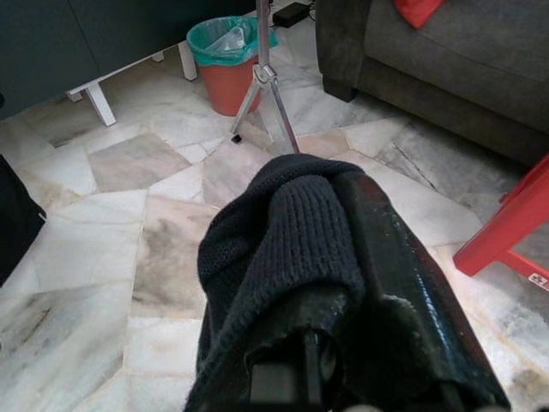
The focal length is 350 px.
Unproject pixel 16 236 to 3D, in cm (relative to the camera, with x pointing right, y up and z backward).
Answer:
(-60.7, -8.2, -81.8)

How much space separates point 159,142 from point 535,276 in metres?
1.088

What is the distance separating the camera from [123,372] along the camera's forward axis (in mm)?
717

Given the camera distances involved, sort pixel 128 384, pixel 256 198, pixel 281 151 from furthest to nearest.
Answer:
1. pixel 281 151
2. pixel 128 384
3. pixel 256 198

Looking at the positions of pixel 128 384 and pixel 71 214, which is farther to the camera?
pixel 71 214

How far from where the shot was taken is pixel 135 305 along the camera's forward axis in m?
0.810

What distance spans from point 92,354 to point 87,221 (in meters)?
0.377

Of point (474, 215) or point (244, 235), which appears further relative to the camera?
point (474, 215)

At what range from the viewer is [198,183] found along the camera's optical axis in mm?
1046

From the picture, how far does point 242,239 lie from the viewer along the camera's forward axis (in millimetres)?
92

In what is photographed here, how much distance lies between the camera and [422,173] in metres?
1.055

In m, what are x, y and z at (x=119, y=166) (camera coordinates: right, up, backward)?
(-0.490, 0.112, -1.099)

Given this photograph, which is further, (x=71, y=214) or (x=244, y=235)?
(x=71, y=214)

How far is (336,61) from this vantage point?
1188 mm

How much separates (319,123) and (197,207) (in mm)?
526

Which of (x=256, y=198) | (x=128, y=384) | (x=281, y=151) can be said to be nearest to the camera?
(x=256, y=198)

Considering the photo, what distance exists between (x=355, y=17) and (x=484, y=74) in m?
0.404

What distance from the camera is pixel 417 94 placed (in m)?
1.043

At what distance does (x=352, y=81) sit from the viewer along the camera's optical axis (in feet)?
3.924

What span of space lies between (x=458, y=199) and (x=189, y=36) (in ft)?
3.128

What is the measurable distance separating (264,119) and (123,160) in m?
0.492

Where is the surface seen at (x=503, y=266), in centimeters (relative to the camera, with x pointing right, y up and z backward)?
(56.2, -16.0, -85.6)

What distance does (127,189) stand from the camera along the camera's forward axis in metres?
1.037
